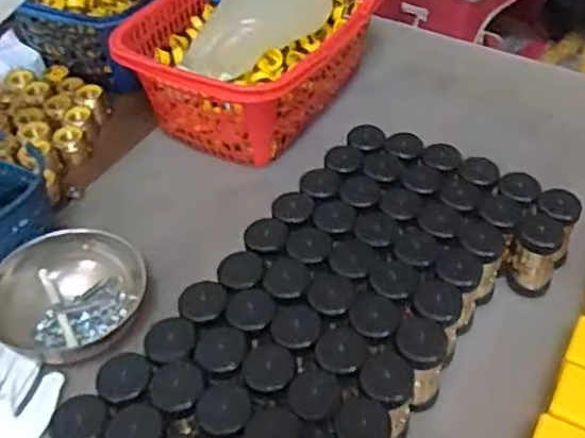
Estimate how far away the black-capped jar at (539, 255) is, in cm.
56.1
